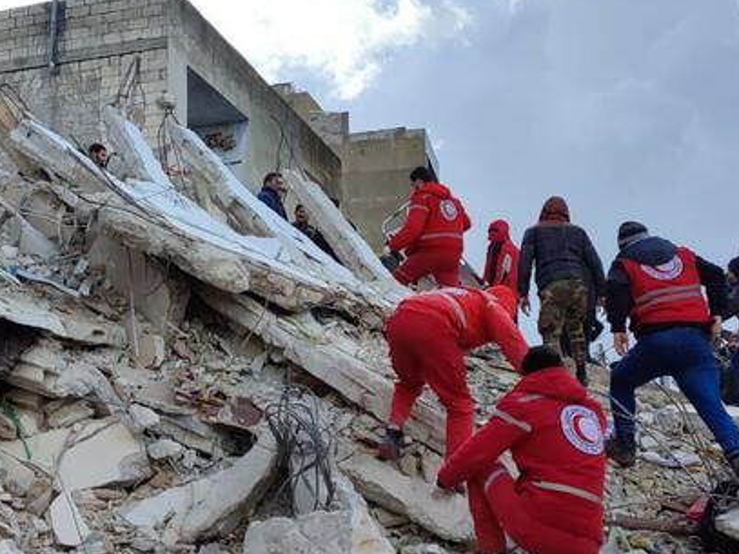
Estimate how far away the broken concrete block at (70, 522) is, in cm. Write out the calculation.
Edge pixels: (54, 497), (78, 546)
Physical size ≈ 25.9 cm
Size in the image = √((78 − 54)² + (546 − 497)²) = 55 px
Focal length ≈ 1020 px
Distance = focal length × physical size / size in the image = 1020 × 25.9 / 55 = 480.3 cm
